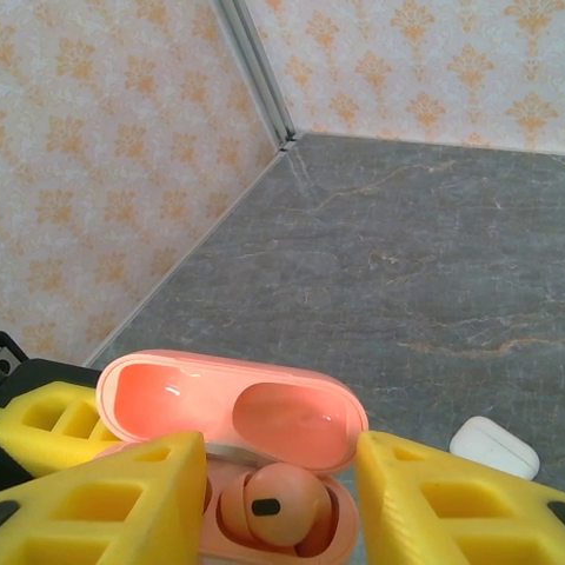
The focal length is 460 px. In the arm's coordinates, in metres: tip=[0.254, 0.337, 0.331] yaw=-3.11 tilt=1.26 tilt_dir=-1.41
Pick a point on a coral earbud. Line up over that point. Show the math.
Coral earbud: at (278, 505)
Going straight down, the gripper lands at: (285, 456)
Gap right in the picture ≈ 0.000 m
Gap up in the picture ≈ -0.011 m
Picture right, in the arm's axes = (cos(yaw), sin(yaw)) = (cos(-3.11), sin(-3.11)) = (-1.000, -0.032)
Picture up, in the arm's axes = (-sin(yaw), cos(yaw)) = (0.032, -1.000)
Move = gap right · picture right + gap up · picture up = 0.000 · (-1.000, -0.032) + (-0.011) · (0.032, -1.000) = (0.000, 0.011) m
Target = tip + move = (0.254, 0.337) + (0.000, 0.011) = (0.254, 0.348) m
Length of the move = √(0.000² + 0.011²) = 0.011 m
Lined up already (within 0.02 m)? 0.011 < 0.02, so yes
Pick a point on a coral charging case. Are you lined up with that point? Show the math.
Coral charging case: at (296, 417)
Going straight down, the gripper lands at: (285, 456)
Gap right in the picture ≈ 0.001 m
Gap up in the picture ≈ 0.009 m
Picture right, in the arm's axes = (cos(yaw), sin(yaw)) = (cos(-3.11), sin(-3.11)) = (-1.000, -0.032)
Picture up, in the arm's axes = (-sin(yaw), cos(yaw)) = (0.032, -1.000)
Move = gap right · picture right + gap up · picture up = 0.001 · (-1.000, -0.032) + 0.009 · (0.032, -1.000) = (-0.001, -0.009) m
Target = tip + move = (0.254, 0.337) + (-0.001, -0.009) = (0.253, 0.328) m
Length of the move = √((-0.001)² + (-0.009)²) = 0.009 m
Lined up (within 0.02 m)? 0.009 < 0.02, so yes
